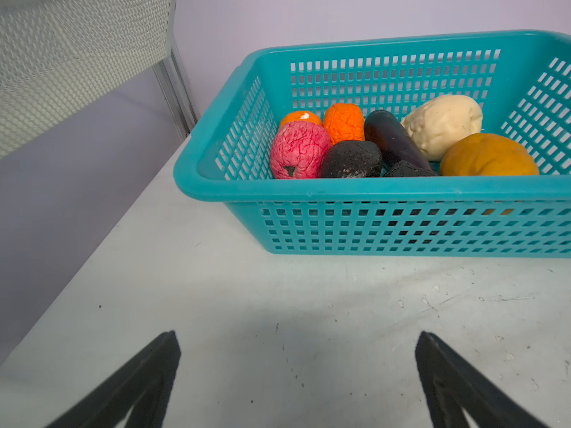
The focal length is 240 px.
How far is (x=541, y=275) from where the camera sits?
0.181m

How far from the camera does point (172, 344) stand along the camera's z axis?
9.5cm

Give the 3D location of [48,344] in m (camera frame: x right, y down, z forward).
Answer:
(-0.191, 0.099, 0.208)

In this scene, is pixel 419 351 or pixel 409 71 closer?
pixel 419 351

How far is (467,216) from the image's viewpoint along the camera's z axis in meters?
0.147

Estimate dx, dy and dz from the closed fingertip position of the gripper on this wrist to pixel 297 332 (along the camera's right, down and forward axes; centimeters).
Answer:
(0.4, 3.4, 8.8)

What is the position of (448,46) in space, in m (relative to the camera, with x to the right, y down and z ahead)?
(0.186, -0.178, 0.260)

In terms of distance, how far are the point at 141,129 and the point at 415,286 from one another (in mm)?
401

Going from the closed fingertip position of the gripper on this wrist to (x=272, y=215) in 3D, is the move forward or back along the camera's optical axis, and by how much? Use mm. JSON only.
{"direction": "forward", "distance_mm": 74}

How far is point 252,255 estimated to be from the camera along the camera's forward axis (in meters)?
0.237

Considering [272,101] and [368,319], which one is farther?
[272,101]

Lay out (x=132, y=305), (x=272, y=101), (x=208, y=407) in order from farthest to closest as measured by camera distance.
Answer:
(x=272, y=101), (x=132, y=305), (x=208, y=407)

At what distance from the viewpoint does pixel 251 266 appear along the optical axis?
22.9 cm

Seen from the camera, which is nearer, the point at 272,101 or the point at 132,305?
the point at 132,305

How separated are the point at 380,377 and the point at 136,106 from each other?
0.419 metres

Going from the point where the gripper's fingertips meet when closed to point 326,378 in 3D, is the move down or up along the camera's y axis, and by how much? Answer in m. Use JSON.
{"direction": "down", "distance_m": 0.053}

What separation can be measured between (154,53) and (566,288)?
36.4cm

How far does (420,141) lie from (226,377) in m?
0.281

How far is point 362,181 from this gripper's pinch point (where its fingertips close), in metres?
0.084

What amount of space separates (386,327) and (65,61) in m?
0.246

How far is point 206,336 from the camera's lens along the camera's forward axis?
192mm

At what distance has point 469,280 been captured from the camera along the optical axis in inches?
7.40

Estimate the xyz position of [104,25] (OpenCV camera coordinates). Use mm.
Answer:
(-103, -101, 142)

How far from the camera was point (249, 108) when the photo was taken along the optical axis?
254mm

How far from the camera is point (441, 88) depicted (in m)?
0.287

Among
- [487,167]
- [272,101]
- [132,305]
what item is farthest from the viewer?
[272,101]

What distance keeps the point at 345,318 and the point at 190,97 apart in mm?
427
